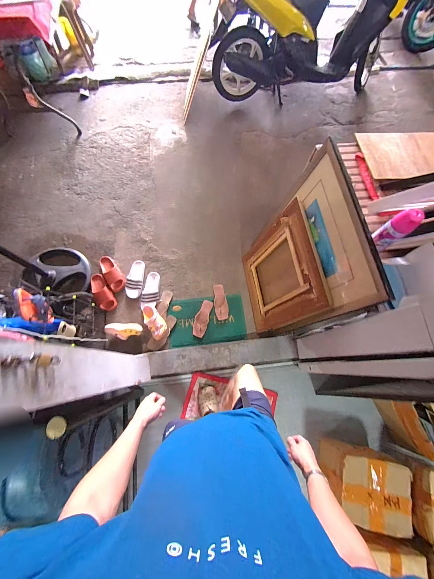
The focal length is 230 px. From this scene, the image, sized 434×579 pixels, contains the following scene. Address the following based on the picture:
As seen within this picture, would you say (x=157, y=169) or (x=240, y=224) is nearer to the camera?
(x=240, y=224)

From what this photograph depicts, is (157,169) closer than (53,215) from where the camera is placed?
No

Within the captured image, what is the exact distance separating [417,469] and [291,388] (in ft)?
2.15

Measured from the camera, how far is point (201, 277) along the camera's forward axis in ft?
5.25

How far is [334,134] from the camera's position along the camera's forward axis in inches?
83.84

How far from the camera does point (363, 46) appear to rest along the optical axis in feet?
6.12

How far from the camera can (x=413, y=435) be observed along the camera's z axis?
116.0 centimetres

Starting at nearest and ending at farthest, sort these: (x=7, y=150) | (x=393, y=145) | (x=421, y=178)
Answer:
(x=421, y=178), (x=393, y=145), (x=7, y=150)

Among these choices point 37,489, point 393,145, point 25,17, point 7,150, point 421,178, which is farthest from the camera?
point 7,150

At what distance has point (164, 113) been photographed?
6.910 feet

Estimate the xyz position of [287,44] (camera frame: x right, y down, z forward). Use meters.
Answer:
(0.555, -1.940, 1.811)

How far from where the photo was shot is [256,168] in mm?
1962

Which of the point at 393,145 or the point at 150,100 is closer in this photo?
the point at 393,145

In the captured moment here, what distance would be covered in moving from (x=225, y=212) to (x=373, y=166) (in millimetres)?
989

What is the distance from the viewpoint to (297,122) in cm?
215.0

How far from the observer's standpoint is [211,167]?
1.96 metres

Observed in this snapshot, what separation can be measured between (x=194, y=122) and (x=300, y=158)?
1.02 m

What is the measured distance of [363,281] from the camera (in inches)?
31.65

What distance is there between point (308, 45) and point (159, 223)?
1.85 metres

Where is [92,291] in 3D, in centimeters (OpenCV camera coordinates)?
(-83.0, 1.2, 152.6)

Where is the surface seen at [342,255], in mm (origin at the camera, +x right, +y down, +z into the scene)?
(492, -134, 895)

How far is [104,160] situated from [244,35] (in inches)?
58.53

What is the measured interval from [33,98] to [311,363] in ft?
8.89
